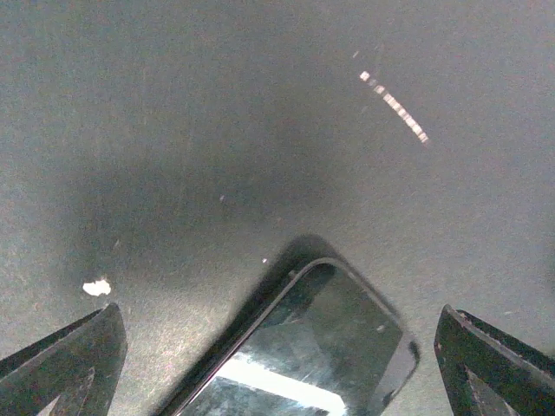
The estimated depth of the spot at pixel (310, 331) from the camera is 13.7 cm.
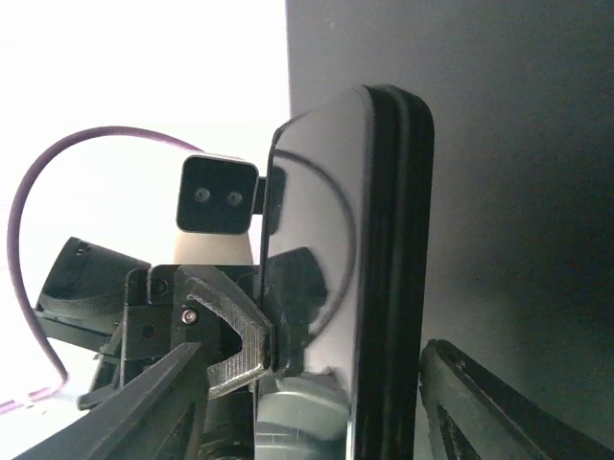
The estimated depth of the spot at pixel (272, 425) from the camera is 13.2 cm.
